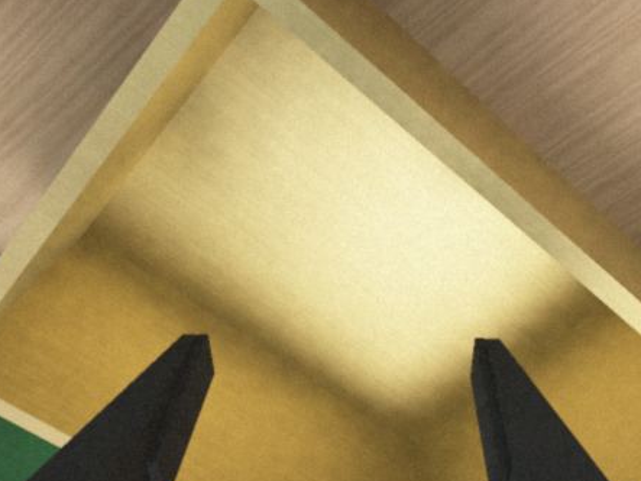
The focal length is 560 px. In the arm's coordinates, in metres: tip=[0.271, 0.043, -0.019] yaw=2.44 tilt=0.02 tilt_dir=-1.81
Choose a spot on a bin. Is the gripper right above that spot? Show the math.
Bin: at (334, 273)
Spot straight below the gripper: (356, 236)
Offset right in the picture ≈ -0.008 m
Offset up in the picture ≈ -0.015 m
Picture right, in the arm's axes = (cos(yaw), sin(yaw)) = (cos(2.44), sin(2.44)) = (-0.764, 0.645)
Picture up, in the arm's axes = (-sin(yaw), cos(yaw)) = (-0.645, -0.764)
Move = offset right * picture right + offset up * picture up = -0.008 * (-0.764, 0.645) + (-0.015) * (-0.645, -0.764) = (0.016, 0.006) m
Goal = tip + move = (0.271, 0.043) + (0.016, 0.006) = (0.287, 0.049) m
Distance to move = sqrt(0.016^2 + 0.006^2) = 0.017 m
Lined up (within 0.02 m)? 0.017 < 0.02, so yes
